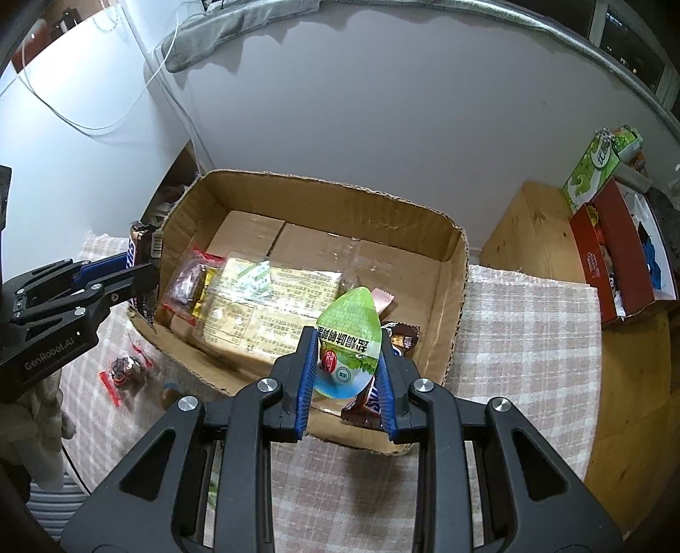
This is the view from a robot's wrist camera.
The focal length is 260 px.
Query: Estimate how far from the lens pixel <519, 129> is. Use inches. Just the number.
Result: 17.4
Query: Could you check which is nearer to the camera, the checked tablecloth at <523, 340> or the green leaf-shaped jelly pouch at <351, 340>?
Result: green leaf-shaped jelly pouch
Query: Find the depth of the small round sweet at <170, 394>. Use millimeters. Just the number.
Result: 192
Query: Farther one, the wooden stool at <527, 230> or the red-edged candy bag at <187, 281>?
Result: wooden stool
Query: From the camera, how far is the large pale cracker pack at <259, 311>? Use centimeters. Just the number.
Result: 18.7
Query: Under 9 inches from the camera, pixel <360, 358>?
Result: yes
